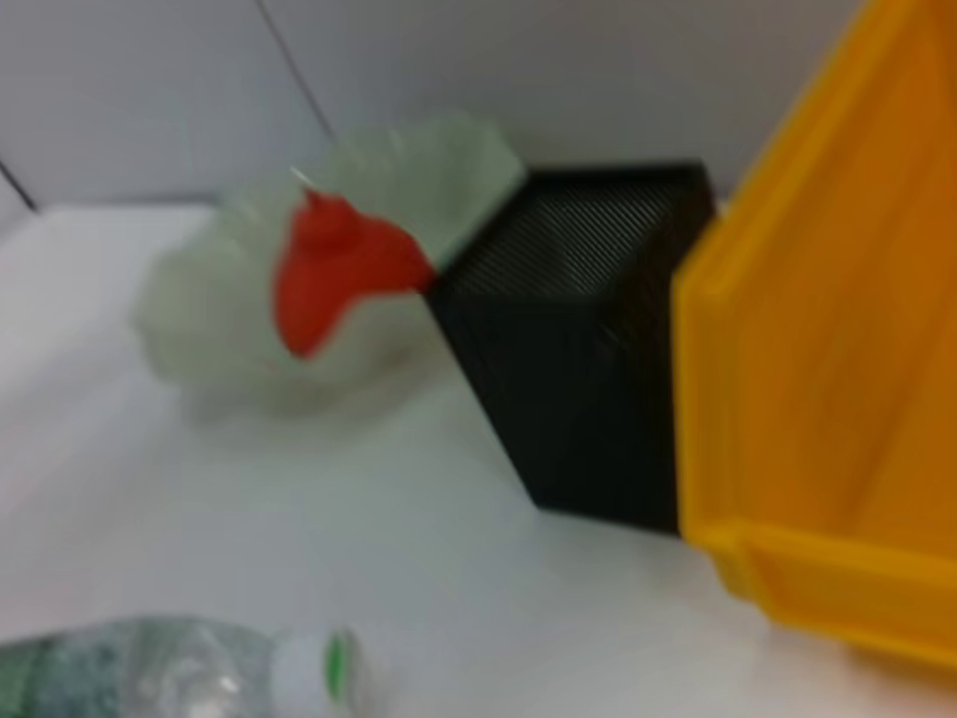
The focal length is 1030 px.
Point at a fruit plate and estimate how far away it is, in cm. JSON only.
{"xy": [200, 308], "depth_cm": 54.9}
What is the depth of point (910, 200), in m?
0.357
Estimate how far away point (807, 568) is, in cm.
26.4
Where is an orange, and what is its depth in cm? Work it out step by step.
Pixel: (332, 265)
Endpoints: (273, 293), (390, 223)
Apparent span = √((390 - 273)² + (293 - 223)²) = 136 px
True span ≈ 6.6 cm
Depth = focal length · true span / apparent span = 1030 · 6.6 / 136 = 50.0 cm
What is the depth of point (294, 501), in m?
0.460
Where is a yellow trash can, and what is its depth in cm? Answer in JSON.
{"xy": [867, 341], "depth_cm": 33.8}
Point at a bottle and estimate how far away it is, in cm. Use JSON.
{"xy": [187, 712], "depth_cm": 33.1}
